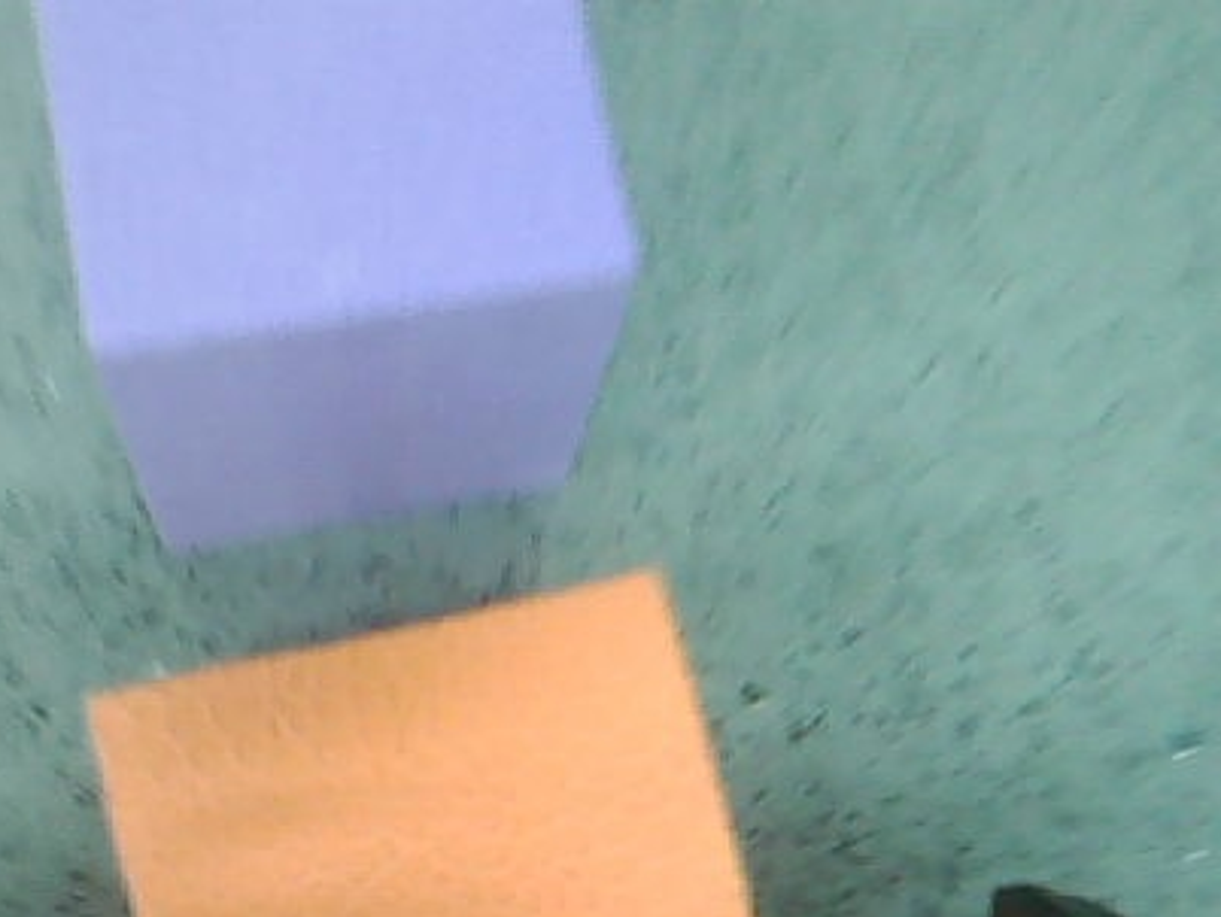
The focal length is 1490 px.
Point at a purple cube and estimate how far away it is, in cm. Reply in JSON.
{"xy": [356, 241], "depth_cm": 16.2}
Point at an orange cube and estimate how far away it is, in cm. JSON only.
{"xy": [429, 851], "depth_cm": 14.5}
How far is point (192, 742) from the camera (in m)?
0.15
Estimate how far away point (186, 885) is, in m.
0.14
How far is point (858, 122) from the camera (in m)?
0.24
